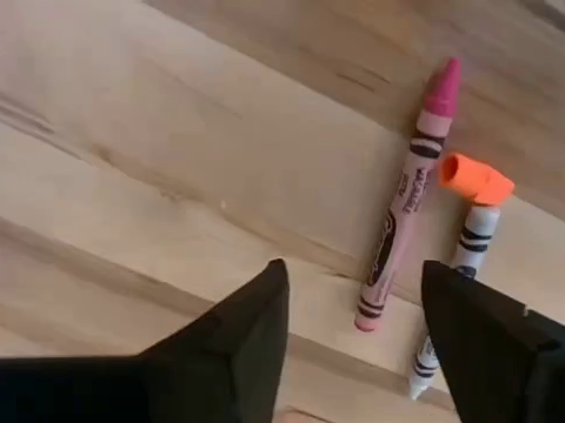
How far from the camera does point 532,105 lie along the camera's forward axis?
0.308ft

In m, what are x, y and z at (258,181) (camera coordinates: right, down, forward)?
(-0.007, -0.009, 0.119)

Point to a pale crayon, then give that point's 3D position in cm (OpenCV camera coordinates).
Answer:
(478,235), at (5.8, 0.7, 10.8)

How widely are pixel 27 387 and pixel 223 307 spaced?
40 millimetres

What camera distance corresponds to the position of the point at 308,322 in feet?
0.479

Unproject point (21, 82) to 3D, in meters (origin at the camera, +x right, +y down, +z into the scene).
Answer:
(-0.073, -0.036, 0.115)

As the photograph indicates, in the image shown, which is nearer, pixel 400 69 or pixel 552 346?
pixel 552 346

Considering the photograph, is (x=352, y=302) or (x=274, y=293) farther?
(x=352, y=302)

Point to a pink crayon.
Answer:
[403, 201]

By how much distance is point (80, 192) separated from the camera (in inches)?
5.16

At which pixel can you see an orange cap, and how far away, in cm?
(478, 180), 9.8 cm

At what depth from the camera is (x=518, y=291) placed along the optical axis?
0.124 metres

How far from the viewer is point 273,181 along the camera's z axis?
0.387 feet

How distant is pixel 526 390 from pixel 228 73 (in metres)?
0.097

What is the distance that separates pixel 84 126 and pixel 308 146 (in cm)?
6.7

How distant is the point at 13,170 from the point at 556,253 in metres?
0.177

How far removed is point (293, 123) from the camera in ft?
0.353

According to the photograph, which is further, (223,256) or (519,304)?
(223,256)

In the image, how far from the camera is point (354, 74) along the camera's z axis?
0.322 feet

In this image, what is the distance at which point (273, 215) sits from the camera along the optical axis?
124mm
